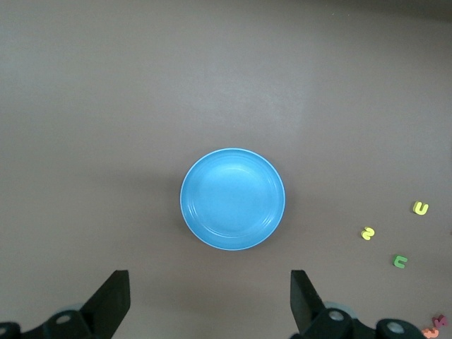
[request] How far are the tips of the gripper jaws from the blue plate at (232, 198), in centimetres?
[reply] around 37.2 centimetres
